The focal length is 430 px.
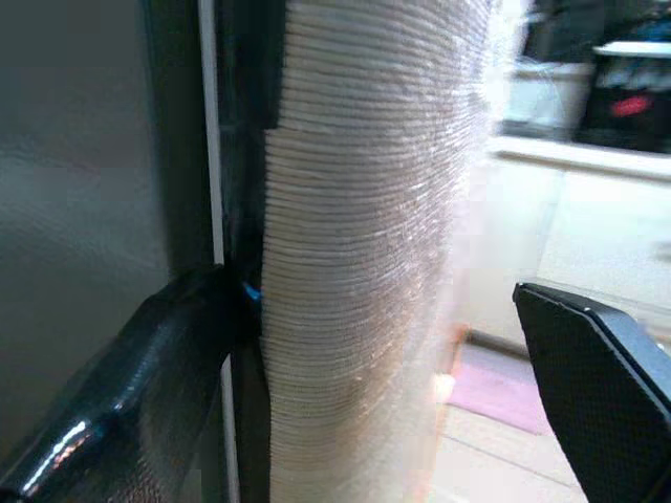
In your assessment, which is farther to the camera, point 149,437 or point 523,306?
point 523,306

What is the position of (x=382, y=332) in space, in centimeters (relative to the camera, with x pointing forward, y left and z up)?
(9.7, -1.0, -1.8)

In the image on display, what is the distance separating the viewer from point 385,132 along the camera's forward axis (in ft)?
0.242

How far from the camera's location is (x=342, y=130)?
0.067 metres

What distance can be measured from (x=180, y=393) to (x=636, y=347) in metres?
0.074

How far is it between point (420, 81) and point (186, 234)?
0.059 m

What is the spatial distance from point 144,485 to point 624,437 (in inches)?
2.80

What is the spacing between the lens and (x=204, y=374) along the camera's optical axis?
0.262ft

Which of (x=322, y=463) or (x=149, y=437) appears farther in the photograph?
(x=322, y=463)

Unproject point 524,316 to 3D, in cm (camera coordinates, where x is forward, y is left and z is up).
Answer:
(9.6, -4.2, -1.4)

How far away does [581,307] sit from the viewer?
0.080m

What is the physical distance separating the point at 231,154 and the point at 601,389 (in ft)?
0.248

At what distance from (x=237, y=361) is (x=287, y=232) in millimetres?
36

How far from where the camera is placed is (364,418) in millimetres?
104

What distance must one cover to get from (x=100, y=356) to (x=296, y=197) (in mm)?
37

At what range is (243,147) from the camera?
0.075 metres

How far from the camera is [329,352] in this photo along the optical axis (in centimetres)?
8.7

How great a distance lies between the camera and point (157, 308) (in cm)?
6.9

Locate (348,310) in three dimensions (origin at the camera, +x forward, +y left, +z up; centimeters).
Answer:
(8.4, -0.2, -1.1)

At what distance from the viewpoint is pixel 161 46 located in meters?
0.079

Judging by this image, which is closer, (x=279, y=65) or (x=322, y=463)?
(x=279, y=65)
